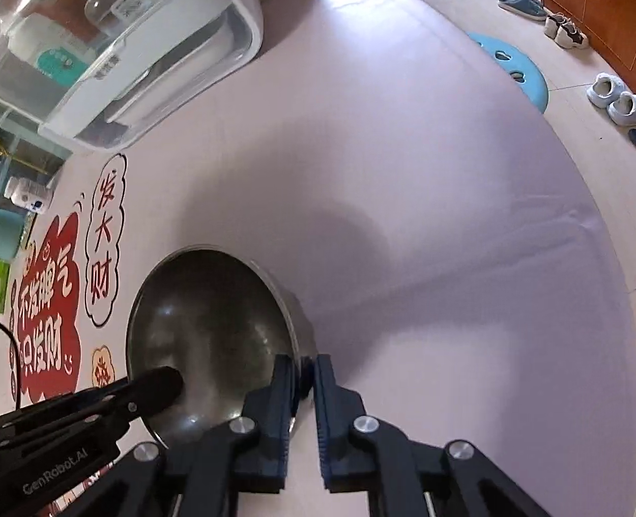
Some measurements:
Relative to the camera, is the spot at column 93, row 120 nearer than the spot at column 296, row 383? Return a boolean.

False

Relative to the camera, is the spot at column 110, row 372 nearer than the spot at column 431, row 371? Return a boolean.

False

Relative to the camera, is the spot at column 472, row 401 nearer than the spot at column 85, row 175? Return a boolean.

True

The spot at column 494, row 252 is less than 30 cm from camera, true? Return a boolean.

True

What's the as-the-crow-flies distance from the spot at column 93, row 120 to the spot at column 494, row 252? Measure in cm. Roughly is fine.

I'd say 39 cm.

